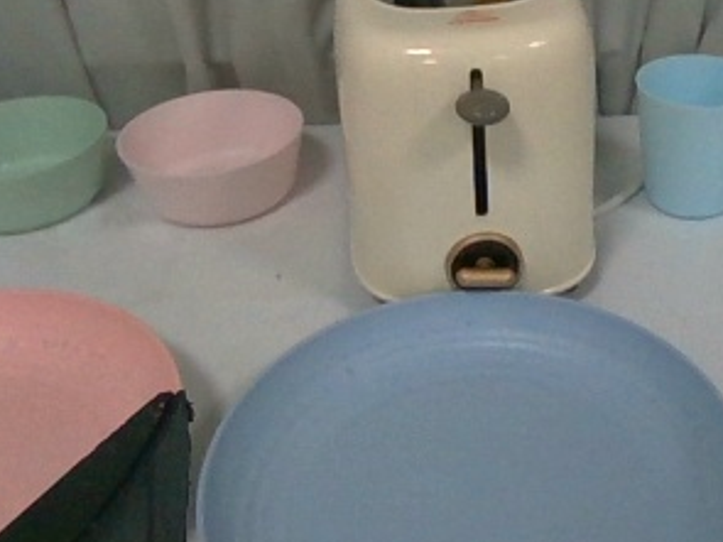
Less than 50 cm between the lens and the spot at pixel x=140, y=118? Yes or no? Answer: no
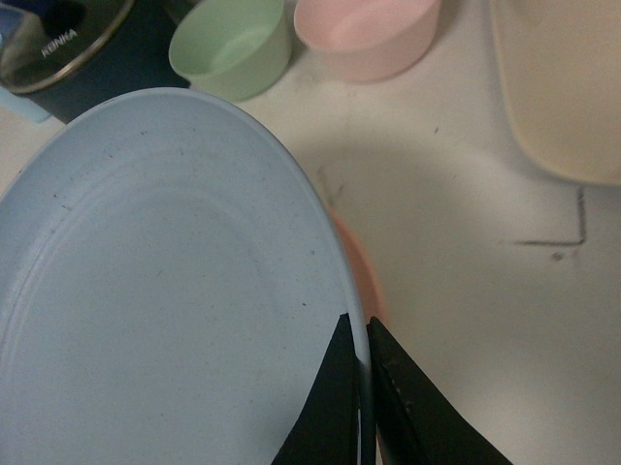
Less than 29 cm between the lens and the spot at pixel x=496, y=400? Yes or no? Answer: yes
